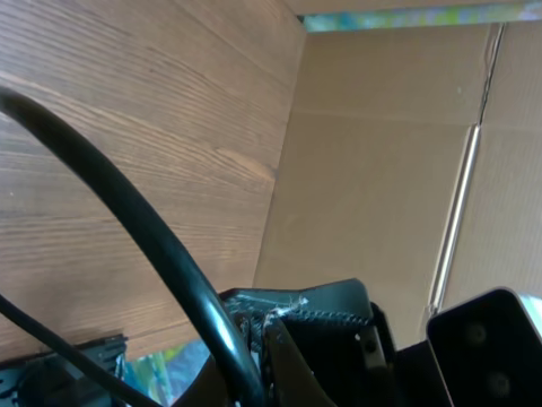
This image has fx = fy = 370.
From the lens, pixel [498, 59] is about 74.1 centimeters away.
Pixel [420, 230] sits 79.2 centimeters from the camera.
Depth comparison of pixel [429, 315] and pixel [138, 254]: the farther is pixel [429, 315].
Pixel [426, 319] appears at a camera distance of 77.1 centimeters.
